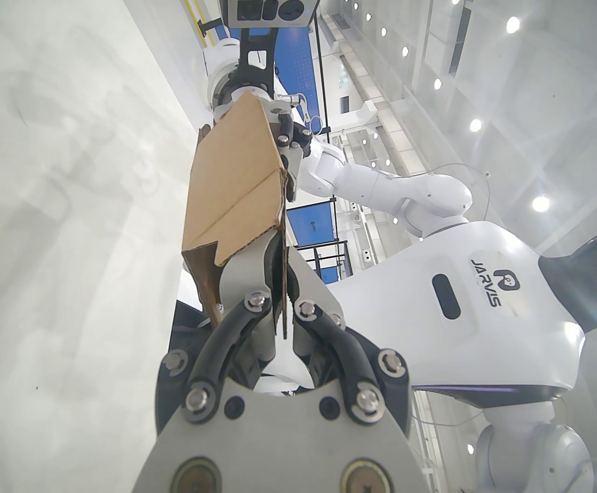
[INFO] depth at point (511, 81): 2.764 m
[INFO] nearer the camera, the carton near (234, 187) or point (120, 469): The carton near (234, 187)
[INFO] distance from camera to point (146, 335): 0.326 m
